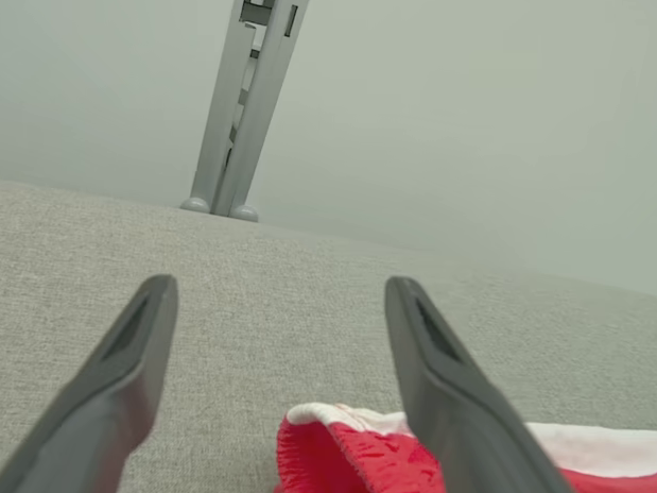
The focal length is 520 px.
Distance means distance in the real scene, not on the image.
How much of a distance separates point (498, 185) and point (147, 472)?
737mm

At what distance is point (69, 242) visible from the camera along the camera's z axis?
291 millimetres

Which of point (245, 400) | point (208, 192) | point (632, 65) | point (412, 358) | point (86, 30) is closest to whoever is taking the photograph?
point (412, 358)

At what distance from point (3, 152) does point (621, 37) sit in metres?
0.82

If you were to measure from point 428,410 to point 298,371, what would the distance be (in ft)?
0.61

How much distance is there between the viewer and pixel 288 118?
668mm

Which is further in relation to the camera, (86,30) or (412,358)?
(86,30)

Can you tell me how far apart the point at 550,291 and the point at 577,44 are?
0.42m

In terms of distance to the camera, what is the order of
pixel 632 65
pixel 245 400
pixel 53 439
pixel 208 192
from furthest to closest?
pixel 632 65 → pixel 208 192 → pixel 245 400 → pixel 53 439

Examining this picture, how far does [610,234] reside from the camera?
0.95 meters

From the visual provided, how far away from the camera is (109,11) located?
53.5 centimetres

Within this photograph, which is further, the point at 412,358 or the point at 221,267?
the point at 221,267

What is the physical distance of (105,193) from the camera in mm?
639

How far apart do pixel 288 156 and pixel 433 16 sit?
246mm

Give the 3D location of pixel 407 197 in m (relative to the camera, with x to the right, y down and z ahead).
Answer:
(0.115, -0.073, 0.784)

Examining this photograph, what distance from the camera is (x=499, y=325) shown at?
384 mm

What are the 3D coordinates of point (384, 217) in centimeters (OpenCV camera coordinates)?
(8.4, -4.4, 79.3)

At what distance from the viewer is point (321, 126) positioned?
0.69 meters

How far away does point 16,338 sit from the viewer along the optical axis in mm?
215

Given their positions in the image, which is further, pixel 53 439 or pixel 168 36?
pixel 168 36

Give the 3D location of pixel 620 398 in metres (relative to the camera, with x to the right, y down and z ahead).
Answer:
(0.192, 0.101, 0.356)

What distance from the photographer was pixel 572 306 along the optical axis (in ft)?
1.56

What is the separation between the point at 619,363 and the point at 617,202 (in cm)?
60.2
